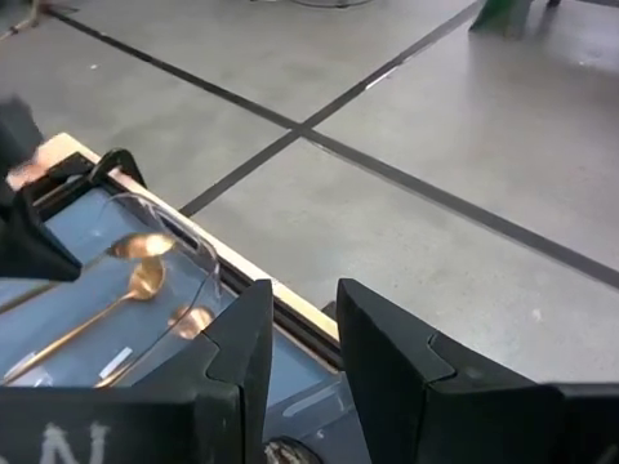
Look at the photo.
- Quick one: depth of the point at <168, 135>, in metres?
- Roughly 2.083 m.
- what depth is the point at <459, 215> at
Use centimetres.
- Roughly 165.8 cm.
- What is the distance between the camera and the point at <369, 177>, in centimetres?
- Roughly 181.9 cm.
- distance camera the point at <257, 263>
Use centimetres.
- Roughly 153.7 cm.
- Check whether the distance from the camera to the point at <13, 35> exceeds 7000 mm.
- No.
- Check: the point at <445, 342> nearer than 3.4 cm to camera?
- No.
